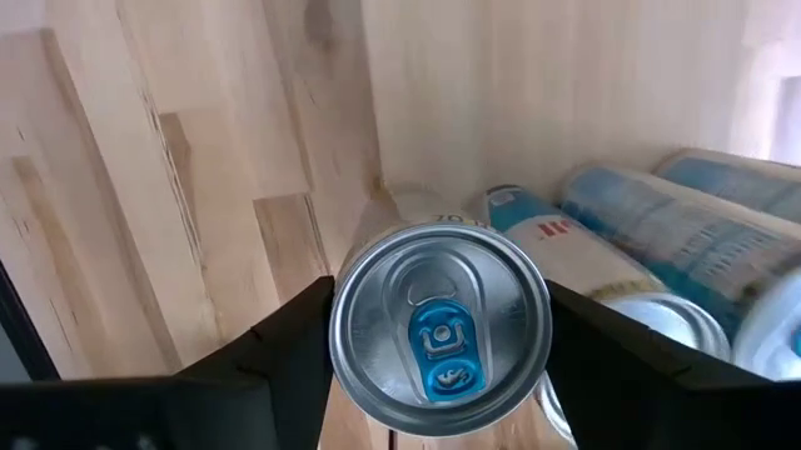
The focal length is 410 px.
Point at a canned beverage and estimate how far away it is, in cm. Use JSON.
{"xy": [441, 314], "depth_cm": 9.0}
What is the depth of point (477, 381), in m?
0.09
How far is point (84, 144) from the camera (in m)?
0.26
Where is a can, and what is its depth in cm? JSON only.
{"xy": [719, 249], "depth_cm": 12.7}
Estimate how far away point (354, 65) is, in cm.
25.0
